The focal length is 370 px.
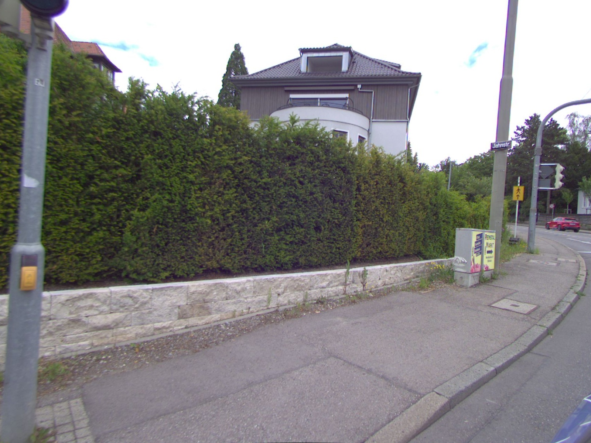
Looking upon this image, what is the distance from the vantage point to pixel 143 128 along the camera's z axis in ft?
14.1

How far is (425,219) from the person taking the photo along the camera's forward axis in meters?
8.63

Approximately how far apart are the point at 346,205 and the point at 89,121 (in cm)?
413

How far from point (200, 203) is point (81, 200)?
4.26ft

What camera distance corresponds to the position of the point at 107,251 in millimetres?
4021

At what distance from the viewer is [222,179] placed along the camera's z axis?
16.0ft

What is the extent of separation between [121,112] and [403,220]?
5.76m

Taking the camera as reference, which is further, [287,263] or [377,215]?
[377,215]

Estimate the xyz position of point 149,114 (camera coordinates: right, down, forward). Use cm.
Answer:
(-171, -121, 431)

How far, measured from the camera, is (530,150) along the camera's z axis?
59.2 metres

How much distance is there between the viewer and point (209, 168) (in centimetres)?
477

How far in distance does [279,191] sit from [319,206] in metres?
0.88

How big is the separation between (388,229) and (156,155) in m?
4.71

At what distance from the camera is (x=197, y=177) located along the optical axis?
464 centimetres

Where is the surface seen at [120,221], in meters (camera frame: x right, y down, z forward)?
(-1.94, 0.00, 4.11)

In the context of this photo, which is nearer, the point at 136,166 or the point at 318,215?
the point at 136,166

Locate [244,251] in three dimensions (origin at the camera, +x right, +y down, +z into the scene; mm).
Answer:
(-715, 404, 5174)

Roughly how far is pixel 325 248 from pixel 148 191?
10.1 feet

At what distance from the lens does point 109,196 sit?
403 centimetres

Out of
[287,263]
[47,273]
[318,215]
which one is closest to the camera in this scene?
[47,273]

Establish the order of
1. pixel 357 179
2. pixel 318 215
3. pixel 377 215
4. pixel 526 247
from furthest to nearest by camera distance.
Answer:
pixel 526 247
pixel 377 215
pixel 357 179
pixel 318 215

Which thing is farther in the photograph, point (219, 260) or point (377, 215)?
point (377, 215)

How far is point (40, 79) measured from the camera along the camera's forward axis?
2.11 m
